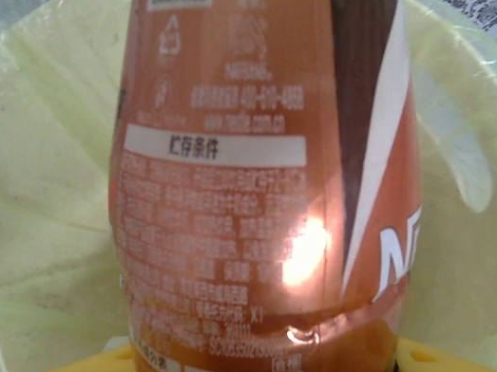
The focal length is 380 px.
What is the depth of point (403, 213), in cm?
5.6
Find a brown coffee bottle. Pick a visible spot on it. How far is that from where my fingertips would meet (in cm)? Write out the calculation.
Where the fingertips would meet: at (276, 356), depth ≈ 9.4 cm
Brown coffee bottle: at (260, 179), depth ≈ 4.7 cm
Ahead = object depth − fingertip depth = 4.7 − 9.4 = -4.7 cm
Right of the fingertips ≈ -0.2 cm
Down from the fingertips ≈ -3.9 cm
Straight-line distance = √(ahead² + right² + down²) = √((-4.7)² + (-0.2)² + (-3.9)²) = 6.1 cm
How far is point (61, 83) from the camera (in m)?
0.20
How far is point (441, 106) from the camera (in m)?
0.17
